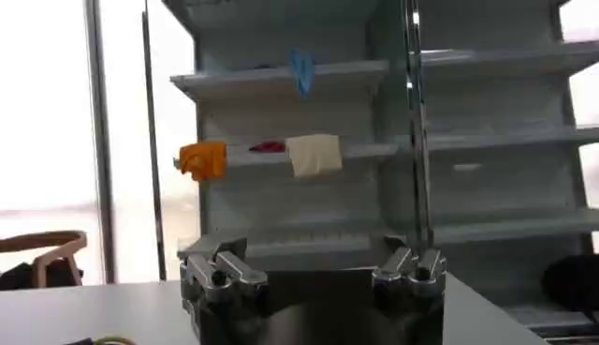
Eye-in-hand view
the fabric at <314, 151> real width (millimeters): 192
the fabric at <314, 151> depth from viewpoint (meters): 1.205
